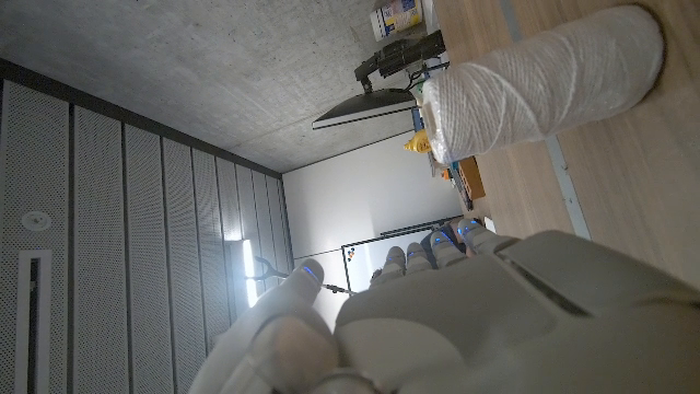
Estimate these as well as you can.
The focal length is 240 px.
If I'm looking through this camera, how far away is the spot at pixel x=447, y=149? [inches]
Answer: 5.6 inches.
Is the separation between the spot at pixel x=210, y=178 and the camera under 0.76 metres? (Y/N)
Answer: N.
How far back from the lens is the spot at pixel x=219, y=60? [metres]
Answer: 1.176 metres.
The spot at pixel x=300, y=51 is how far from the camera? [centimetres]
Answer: 122.0 centimetres.
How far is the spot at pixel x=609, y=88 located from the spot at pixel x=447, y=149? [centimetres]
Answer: 7.5 centimetres.
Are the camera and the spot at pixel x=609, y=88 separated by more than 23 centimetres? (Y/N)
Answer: N.
